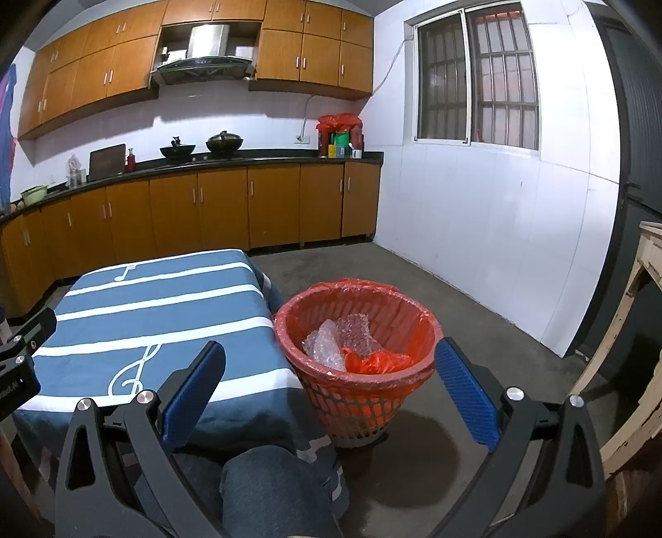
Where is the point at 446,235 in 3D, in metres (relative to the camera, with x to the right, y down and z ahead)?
(0.805, -0.236, 1.633)

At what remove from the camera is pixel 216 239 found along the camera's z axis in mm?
1787

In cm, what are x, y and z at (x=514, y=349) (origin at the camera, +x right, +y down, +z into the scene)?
(93.9, 40.7, 100.4)

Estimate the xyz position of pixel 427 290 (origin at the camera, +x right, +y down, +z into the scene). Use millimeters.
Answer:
(635, 136, 1587)

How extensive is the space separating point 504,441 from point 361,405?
0.331 metres

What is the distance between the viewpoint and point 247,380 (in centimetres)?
28.8

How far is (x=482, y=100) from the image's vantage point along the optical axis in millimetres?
1264

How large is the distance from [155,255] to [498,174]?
238.2cm

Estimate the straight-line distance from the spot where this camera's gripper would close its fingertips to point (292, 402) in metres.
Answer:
0.209

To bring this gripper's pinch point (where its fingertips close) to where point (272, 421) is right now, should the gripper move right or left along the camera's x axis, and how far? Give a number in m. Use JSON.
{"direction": "left", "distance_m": 0.073}

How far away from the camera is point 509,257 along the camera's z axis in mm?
1195

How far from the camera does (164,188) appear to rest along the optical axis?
1465mm

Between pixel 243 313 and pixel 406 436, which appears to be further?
pixel 406 436

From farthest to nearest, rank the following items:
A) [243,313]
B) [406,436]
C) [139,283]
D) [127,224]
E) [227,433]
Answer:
1. [127,224]
2. [406,436]
3. [139,283]
4. [243,313]
5. [227,433]

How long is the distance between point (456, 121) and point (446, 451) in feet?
6.665

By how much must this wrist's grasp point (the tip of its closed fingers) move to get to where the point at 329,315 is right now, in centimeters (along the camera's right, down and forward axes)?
(-0.3, 6.1, 40.4)

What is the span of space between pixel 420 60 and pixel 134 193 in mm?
2509

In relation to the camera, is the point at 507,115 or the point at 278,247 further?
the point at 278,247

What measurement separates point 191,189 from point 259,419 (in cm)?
175.7

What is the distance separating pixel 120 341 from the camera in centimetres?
30.8

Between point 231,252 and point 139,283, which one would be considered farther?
point 231,252

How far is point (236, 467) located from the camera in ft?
0.700

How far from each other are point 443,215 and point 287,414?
1.684m

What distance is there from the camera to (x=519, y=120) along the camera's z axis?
1.076 meters

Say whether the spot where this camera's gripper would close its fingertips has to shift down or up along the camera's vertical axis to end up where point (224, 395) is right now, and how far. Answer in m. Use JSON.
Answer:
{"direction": "down", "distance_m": 0.116}

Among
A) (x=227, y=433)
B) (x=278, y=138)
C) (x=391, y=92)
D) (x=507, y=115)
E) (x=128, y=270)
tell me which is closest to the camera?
(x=227, y=433)

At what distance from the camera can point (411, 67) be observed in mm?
1572
